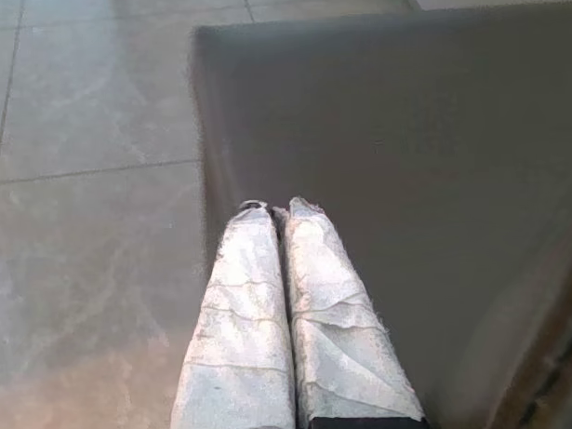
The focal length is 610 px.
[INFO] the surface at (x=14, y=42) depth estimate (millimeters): 1395
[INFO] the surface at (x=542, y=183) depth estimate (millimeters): 348
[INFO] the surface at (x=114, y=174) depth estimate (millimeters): 1115
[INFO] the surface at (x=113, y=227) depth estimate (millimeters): 1024
